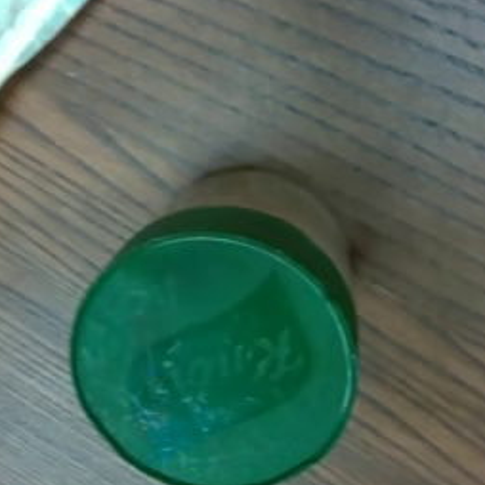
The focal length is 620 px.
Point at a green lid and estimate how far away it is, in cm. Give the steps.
Position in the image: (214, 333)
Opposite edges: (73, 349), (354, 349)
Span in pixels = 354 - 73 = 281 px
Physical span ≈ 6.3 cm
Depth = focal length × physical span / span in pixels = 620 × 6.3 / 281 = 13.9 cm
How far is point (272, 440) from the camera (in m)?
0.14
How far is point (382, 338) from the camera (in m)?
0.22
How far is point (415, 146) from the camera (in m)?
0.19
